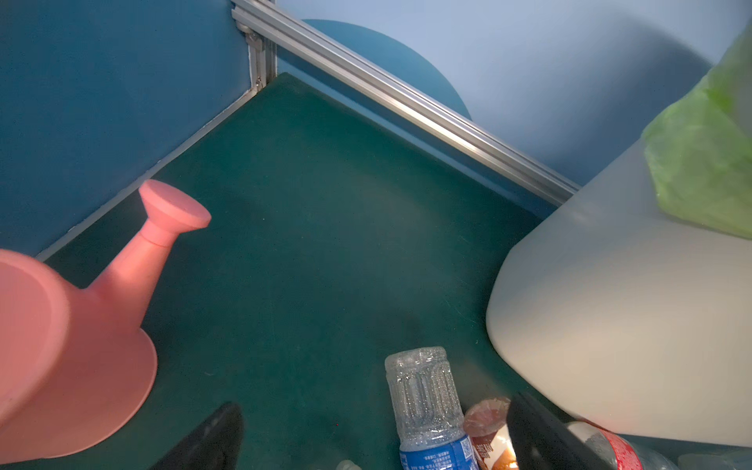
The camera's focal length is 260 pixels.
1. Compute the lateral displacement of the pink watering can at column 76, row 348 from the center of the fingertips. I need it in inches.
5.9 left
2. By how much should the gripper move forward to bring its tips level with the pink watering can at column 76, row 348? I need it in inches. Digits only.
1.6
